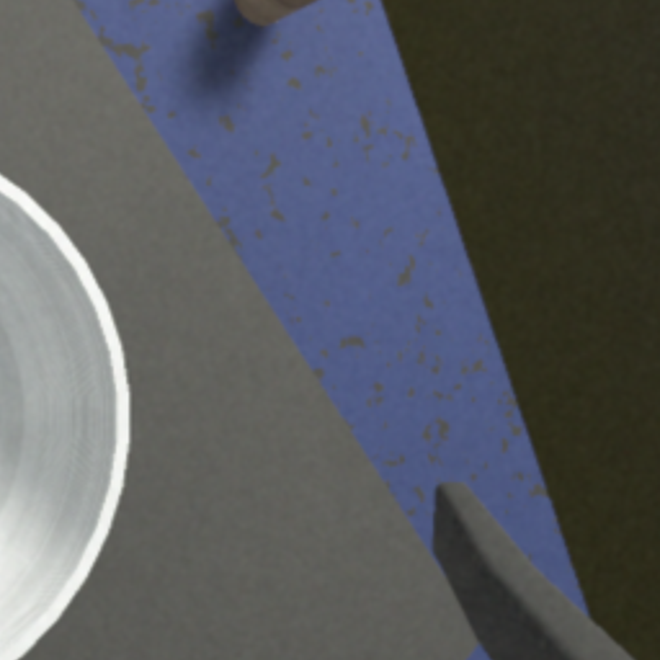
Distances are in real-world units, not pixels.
Euclidean distance point <148, 135> to point <426, 19>:
48 cm
Euclidean distance point <3, 426> to point <485, 266>:
56 cm
lens-to-point <148, 135> distance:
33 cm
point <426, 19> z-depth:
76 cm
point <3, 426> depth value:
28 cm
camera range to point <485, 266>:
81 cm
